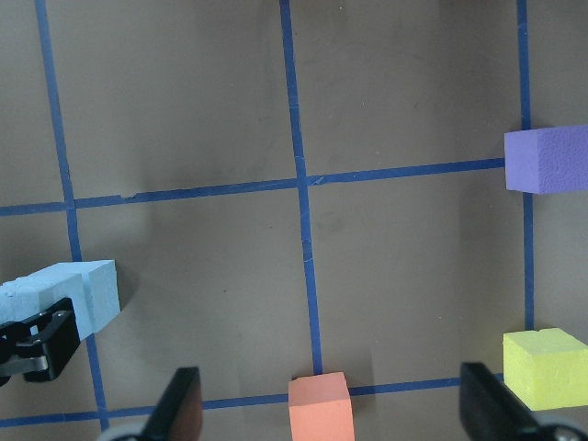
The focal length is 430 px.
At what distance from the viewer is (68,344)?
0.312 m

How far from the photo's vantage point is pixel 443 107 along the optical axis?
0.440 meters

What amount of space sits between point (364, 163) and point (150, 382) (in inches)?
13.25

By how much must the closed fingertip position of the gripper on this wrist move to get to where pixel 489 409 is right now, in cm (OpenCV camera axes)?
(4.4, -0.3, -3.8)

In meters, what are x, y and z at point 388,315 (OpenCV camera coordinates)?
(0.101, 0.104, 0.469)

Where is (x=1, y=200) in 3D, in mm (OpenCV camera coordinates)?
(-311, -21, 449)

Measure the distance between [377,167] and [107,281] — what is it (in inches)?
11.85

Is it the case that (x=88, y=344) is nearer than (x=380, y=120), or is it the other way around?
(x=380, y=120)

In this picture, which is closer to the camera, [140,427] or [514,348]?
[514,348]

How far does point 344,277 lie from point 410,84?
0.212 m

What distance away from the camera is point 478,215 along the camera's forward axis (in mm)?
455

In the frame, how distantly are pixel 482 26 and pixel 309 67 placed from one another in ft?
0.590

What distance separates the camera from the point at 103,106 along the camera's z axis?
0.437 m

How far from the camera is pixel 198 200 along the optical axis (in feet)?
1.478

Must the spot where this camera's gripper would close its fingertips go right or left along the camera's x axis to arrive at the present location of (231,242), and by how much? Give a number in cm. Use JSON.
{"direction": "left", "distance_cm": 8.0}

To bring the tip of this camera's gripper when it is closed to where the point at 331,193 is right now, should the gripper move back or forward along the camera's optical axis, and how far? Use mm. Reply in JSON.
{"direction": "forward", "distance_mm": 291}

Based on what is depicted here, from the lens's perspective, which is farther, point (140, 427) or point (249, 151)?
point (140, 427)

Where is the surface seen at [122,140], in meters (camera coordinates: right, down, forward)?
(-0.179, -0.083, 0.442)

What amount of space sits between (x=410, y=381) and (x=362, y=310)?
99 mm

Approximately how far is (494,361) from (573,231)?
0.543ft

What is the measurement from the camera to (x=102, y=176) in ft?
1.465

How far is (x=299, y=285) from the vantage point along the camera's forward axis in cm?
46.3

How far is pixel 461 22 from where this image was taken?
0.429 metres

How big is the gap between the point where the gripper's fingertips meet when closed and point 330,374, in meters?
0.332

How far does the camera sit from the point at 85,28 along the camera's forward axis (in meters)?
0.427
